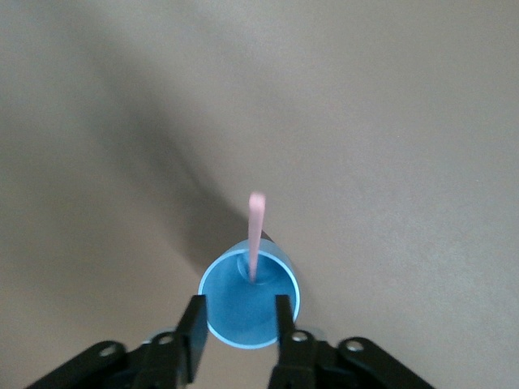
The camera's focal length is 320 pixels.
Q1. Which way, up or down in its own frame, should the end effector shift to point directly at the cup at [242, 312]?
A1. down

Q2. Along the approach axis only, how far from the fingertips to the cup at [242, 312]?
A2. 11.8 centimetres

